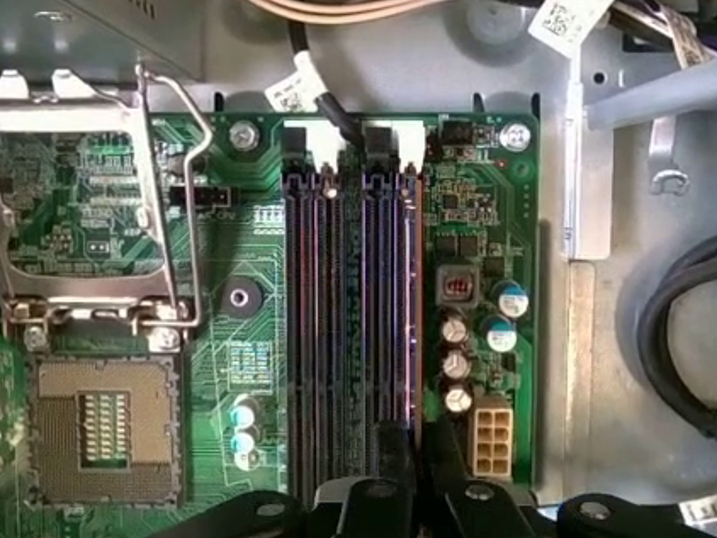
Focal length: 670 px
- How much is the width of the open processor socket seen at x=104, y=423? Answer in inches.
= 1.6
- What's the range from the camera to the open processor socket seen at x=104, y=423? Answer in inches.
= 7.3
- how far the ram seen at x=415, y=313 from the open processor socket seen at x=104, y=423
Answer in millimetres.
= 92
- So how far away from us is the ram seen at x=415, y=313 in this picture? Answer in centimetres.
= 17.0
